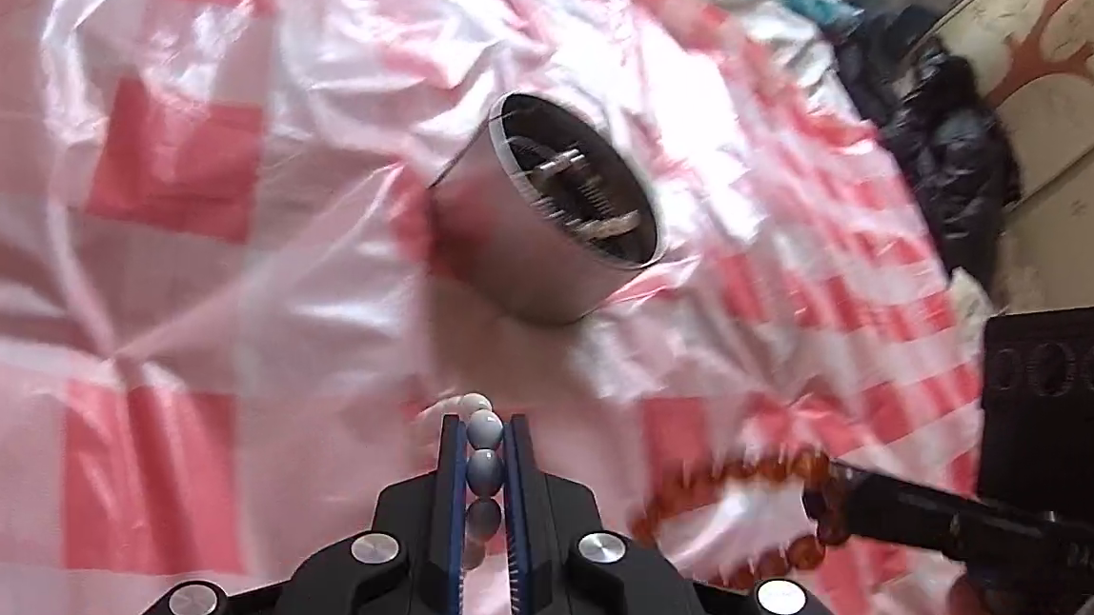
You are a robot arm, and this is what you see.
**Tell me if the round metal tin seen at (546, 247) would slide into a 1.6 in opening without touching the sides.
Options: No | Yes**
No

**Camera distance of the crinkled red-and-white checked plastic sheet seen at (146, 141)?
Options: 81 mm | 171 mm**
171 mm

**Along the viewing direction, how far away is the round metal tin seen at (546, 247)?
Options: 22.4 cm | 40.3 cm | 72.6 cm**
22.4 cm

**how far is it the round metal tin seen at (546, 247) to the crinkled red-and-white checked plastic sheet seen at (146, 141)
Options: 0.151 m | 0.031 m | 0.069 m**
0.151 m

